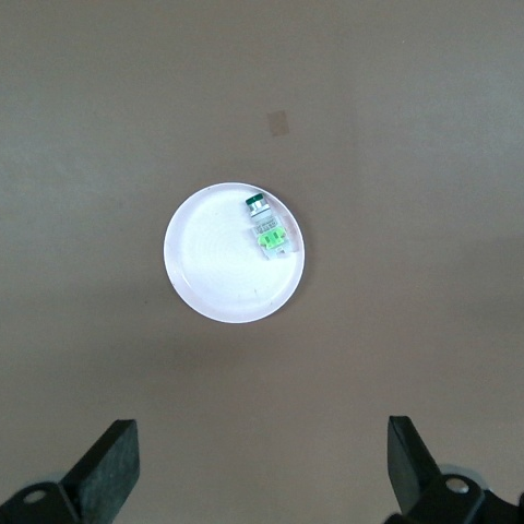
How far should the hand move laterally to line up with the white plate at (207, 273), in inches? Left 4.1 in.
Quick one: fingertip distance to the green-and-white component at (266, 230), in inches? About 15.1 in.
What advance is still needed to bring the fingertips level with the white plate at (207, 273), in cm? About 40.9 cm.
